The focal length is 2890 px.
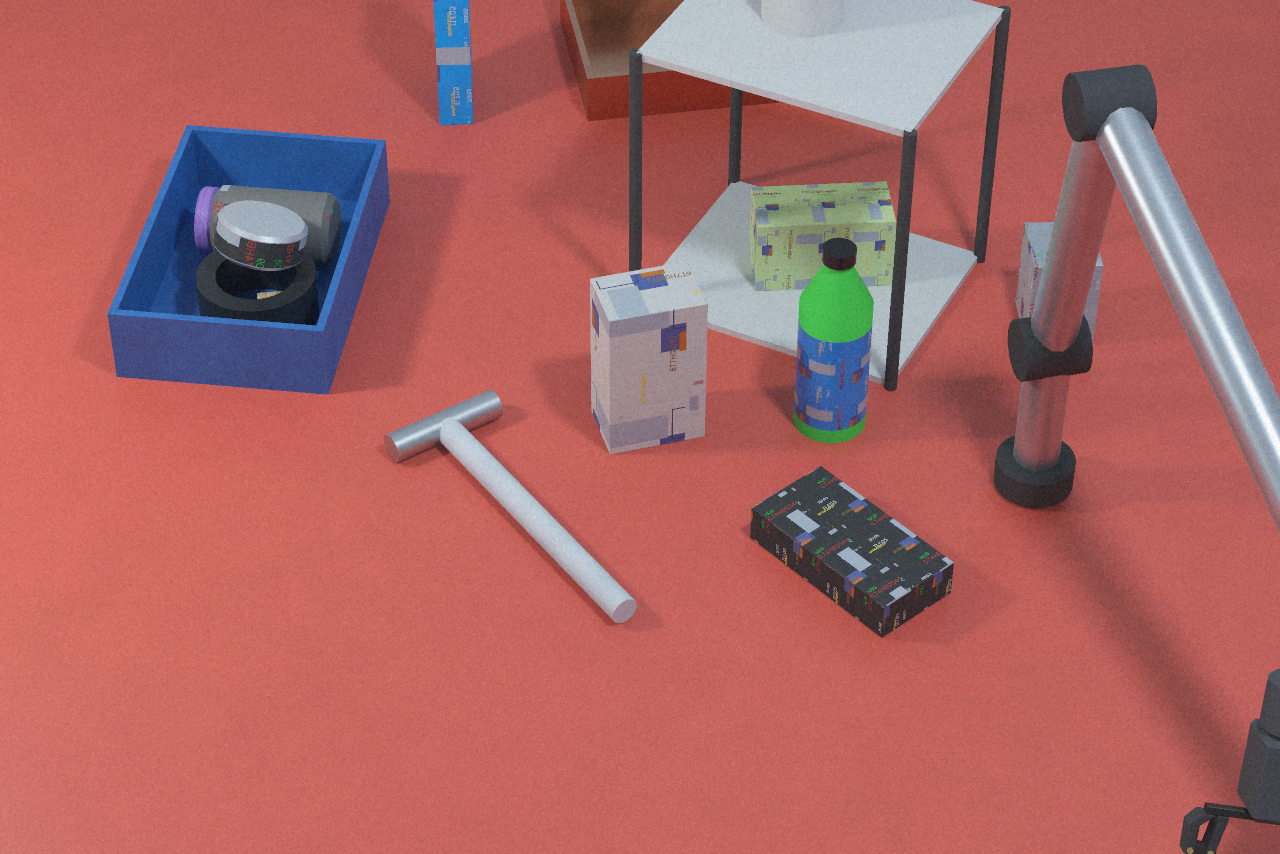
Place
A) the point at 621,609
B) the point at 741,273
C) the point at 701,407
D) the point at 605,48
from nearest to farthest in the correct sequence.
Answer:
the point at 621,609 < the point at 701,407 < the point at 741,273 < the point at 605,48

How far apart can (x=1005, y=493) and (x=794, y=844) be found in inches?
17.52

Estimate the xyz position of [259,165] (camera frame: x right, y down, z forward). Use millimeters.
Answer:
(-378, -259, 2865)

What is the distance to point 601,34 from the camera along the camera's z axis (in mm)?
3106

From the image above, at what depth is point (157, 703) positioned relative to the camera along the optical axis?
2.365 meters

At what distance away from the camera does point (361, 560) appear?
2493mm

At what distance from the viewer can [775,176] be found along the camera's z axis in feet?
9.573

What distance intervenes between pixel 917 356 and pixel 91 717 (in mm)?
845

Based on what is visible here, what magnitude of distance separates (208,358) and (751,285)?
1.715 feet

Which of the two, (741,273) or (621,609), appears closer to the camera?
(621,609)

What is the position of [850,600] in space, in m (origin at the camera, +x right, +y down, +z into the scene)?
(0.178, 0.146, 2.435)

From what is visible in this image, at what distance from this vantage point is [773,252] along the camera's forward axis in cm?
273.5

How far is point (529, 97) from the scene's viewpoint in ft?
9.914

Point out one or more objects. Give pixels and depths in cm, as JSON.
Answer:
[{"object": "box", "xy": [814, 220], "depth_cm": 272.2}, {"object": "hammer", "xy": [509, 493], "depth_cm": 252.3}]

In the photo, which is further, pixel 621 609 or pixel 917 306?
pixel 917 306

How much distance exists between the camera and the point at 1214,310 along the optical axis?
7.000 feet

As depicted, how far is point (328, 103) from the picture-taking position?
3012 millimetres

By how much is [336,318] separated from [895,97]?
0.556 m
